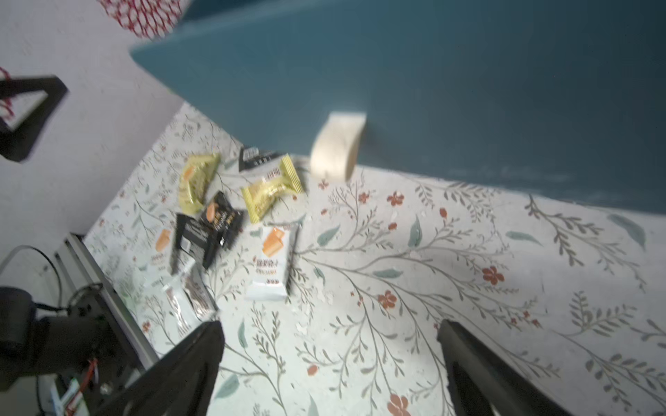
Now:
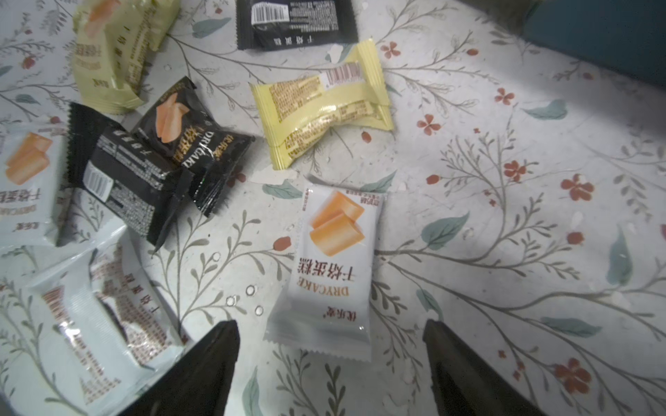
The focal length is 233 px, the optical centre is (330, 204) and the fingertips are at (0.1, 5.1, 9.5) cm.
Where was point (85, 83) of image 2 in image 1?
[182, 203]
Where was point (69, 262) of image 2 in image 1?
[174, 280]
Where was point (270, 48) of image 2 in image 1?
[253, 167]
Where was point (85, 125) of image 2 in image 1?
[181, 221]
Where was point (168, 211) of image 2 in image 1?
[209, 251]
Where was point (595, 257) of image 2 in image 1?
[402, 234]
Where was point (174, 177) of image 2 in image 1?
[210, 235]
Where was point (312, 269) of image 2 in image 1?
[262, 264]
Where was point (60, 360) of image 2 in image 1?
[171, 324]
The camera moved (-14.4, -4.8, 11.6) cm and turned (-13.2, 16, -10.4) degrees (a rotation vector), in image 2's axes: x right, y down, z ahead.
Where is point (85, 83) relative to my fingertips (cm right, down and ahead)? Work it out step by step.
Same point in image 1: (182, 203)
Lens distortion: small, but non-square pixels can throw off triangulation
Estimated depth ≈ 16.4 cm
Right of the camera ≈ -17.3 cm
Down from the camera ≈ -7.9 cm
Offset = (right, down, depth) - fingertips = (-17.3, -7.9, 16.4) - (0.1, 5.1, 9.5) = (-17.4, -13.0, 6.9) cm
Would closing now pinch that exact spot? no
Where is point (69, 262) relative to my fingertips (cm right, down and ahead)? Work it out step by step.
Same point in image 1: (174, 280)
Lens distortion: small, but non-square pixels can throw off triangulation
Estimated depth ≈ 13.6 cm
Right of the camera ≈ -15.3 cm
Down from the camera ≈ 3.2 cm
Offset = (right, down, depth) - fingertips = (-15.3, 3.2, 13.6) - (0.1, 5.1, 9.5) = (-15.4, -1.9, 4.1) cm
Would closing now pinch that exact spot? no
